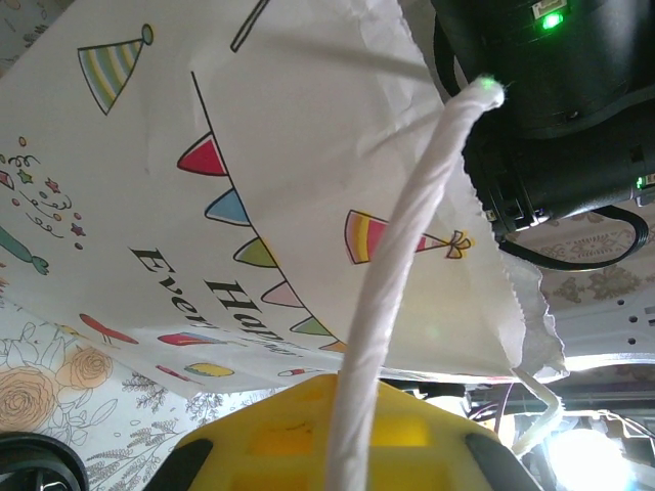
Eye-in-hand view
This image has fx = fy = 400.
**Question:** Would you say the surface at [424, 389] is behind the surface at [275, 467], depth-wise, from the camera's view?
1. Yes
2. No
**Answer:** 1.

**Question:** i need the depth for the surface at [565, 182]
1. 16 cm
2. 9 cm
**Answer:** 1.

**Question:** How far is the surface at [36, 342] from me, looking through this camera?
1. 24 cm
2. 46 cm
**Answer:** 1.

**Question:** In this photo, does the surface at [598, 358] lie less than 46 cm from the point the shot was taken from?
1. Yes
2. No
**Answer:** 1.

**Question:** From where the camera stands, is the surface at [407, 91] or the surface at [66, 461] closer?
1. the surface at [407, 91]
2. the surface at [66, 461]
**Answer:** 1.

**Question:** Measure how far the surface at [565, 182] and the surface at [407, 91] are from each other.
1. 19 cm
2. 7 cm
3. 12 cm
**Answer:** 3.

